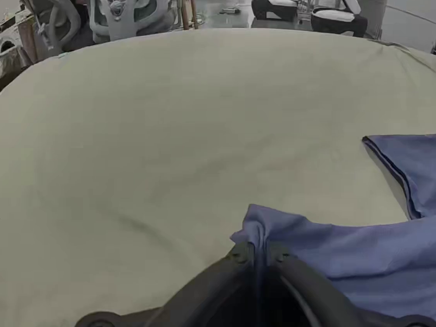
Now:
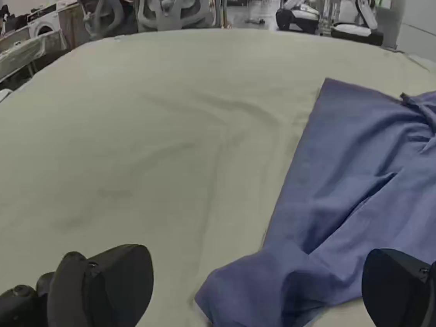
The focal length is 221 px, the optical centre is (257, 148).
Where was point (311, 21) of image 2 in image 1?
[289, 7]
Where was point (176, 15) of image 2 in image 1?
[129, 18]
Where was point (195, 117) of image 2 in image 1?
[79, 247]
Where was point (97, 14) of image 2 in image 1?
[51, 25]
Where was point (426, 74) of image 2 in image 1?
[431, 78]
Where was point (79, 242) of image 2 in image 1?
out of view
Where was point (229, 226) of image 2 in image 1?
out of view
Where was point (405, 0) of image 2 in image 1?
out of view
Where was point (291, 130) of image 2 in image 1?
hidden
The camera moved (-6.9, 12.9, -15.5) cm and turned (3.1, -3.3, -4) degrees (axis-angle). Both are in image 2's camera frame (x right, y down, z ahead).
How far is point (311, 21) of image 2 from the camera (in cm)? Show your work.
Match in image 1: (289, 7)
Lens distortion: too large to triangulate
Depth by eye ≈ 312.6 cm
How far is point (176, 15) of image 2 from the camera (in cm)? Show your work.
Match in image 1: (129, 18)
Lens distortion: too large to triangulate
Depth by eye ≈ 107.1 cm
